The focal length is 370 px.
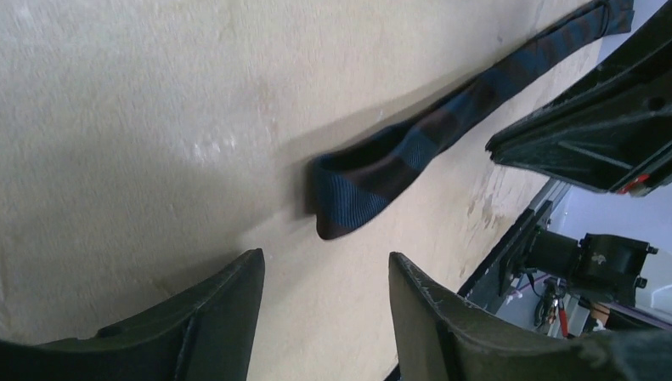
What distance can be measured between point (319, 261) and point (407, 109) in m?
0.102

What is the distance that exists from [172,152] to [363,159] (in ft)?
0.284

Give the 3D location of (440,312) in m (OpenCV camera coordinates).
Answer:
(0.024, 0.028, 0.083)

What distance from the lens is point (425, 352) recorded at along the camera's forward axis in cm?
8.1

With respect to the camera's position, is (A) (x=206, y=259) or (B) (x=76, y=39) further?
(A) (x=206, y=259)

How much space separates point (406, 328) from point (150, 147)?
0.314ft

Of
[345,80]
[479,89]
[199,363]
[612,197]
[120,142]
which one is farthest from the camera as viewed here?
[612,197]

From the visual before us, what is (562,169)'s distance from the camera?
0.223 m

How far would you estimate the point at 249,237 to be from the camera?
0.157 metres

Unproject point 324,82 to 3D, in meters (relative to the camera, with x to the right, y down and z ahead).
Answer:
(-0.005, -0.047, 0.163)

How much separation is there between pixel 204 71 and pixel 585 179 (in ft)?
0.748

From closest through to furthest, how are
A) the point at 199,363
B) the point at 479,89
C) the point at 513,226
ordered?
the point at 199,363, the point at 479,89, the point at 513,226

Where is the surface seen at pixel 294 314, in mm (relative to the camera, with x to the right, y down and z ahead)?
(-22, 66, 196)

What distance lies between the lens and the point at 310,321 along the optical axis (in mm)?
208

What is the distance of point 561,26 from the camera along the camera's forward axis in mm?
371

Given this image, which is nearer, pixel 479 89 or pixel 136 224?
pixel 136 224

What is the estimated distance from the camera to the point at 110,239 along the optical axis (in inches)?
4.53

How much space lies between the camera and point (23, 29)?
0.286ft

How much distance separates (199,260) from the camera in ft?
0.465

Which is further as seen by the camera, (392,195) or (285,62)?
(392,195)

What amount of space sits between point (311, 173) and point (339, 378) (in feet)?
0.535

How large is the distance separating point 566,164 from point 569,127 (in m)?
0.030

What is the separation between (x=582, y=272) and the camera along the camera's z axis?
1.571 ft
